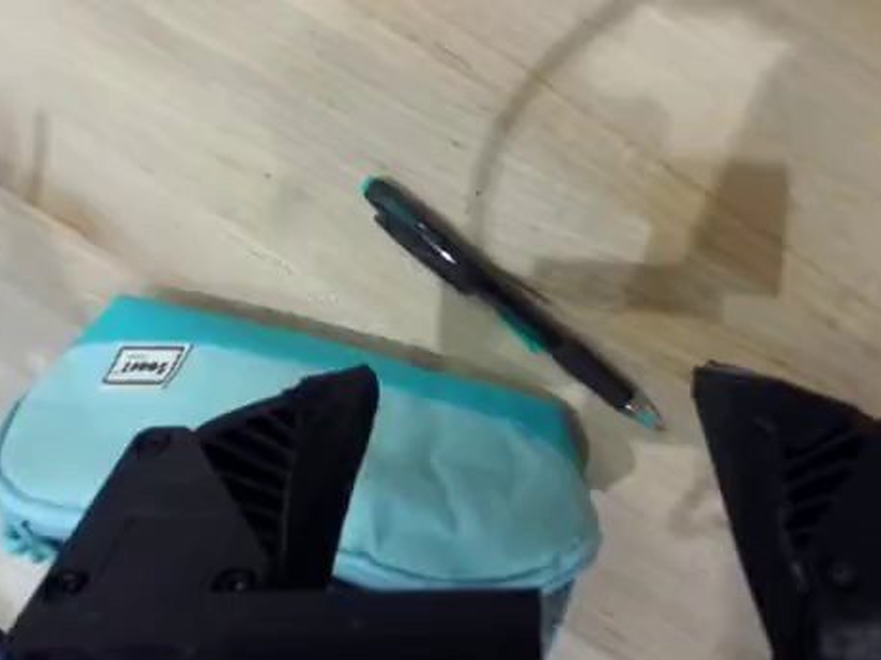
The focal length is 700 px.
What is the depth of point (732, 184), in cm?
23.7
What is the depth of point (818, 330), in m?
0.247
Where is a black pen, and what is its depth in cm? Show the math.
Position in the image: (404, 219)
Edge pixels: (364, 186), (660, 430)
Size in pixels = √((660 - 364)² + (430 - 186)²) = 384 px
Actual size ≈ 14.7 cm
Distance = focal length × actual size / size in pixels = 700 × 14.7 / 384 = 26.8 cm
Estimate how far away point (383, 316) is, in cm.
28.8
